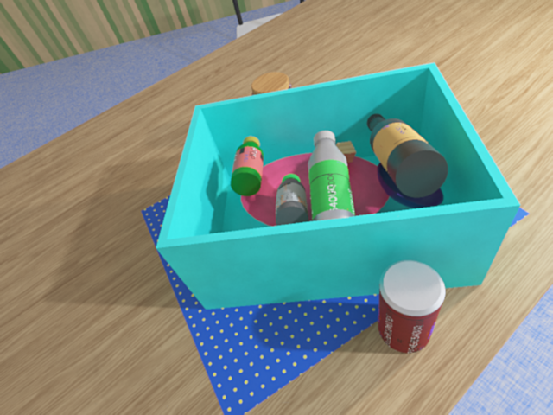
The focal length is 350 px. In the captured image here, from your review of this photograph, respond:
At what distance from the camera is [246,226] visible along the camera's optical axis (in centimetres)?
63.0

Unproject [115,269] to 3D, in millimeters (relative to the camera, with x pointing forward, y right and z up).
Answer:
(632, -291, -112)

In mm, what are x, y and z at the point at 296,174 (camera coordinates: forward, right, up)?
(619, 36, 59)

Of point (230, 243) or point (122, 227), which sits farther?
point (122, 227)

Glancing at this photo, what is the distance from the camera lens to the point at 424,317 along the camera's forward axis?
36.1 cm

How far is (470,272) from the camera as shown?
457 mm

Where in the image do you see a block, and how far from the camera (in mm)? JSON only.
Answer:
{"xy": [346, 150], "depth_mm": 592}

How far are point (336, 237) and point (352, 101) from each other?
11.60 inches

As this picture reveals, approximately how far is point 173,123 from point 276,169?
16.71 inches

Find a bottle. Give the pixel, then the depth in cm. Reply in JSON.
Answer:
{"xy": [247, 168], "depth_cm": 53.4}

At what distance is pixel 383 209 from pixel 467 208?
23.0cm

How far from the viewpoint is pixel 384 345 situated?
1.499ft

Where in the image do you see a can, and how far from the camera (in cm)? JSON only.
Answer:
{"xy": [409, 305], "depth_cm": 36.1}

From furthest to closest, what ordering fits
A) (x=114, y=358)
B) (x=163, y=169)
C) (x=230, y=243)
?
(x=163, y=169) > (x=114, y=358) > (x=230, y=243)

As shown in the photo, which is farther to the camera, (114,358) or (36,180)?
(36,180)

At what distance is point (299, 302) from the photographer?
51.9cm

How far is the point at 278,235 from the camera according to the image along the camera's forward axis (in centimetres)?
39.7

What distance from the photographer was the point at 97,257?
66.1 centimetres

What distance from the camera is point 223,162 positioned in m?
0.70

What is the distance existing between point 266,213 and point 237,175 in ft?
0.24
